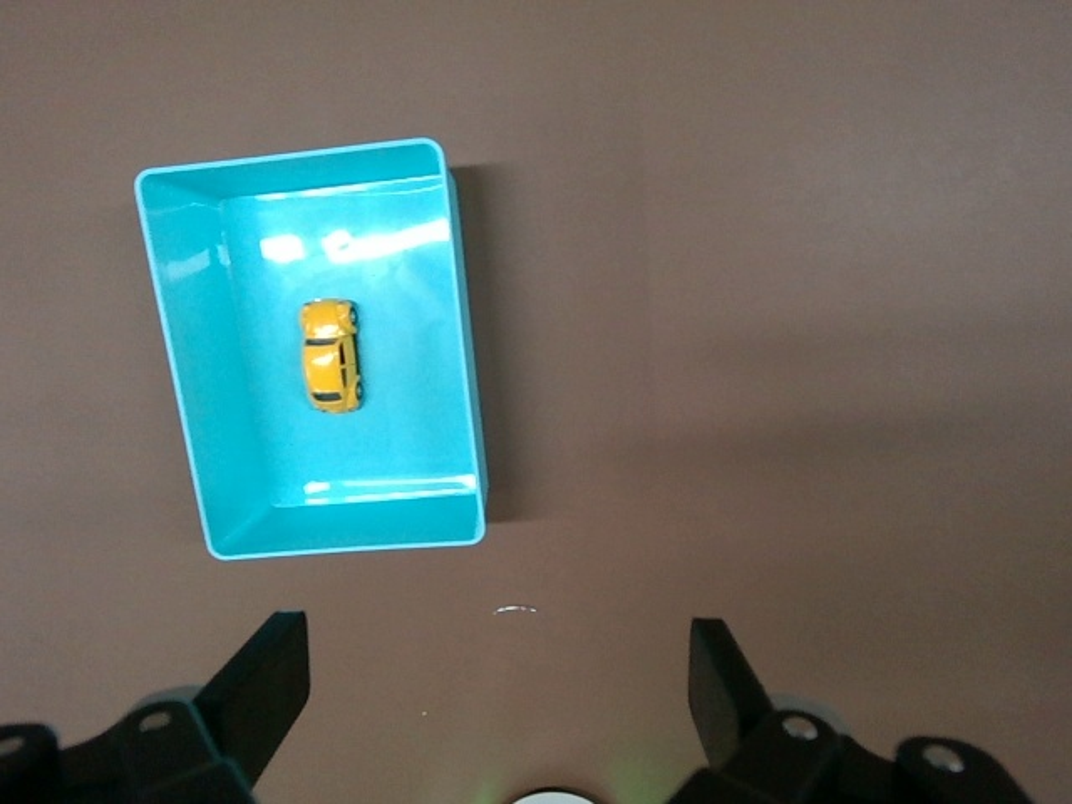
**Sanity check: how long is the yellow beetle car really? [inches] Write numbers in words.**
Four inches.

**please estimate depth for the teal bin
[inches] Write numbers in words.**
Twenty-three inches.

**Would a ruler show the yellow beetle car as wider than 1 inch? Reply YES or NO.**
YES.

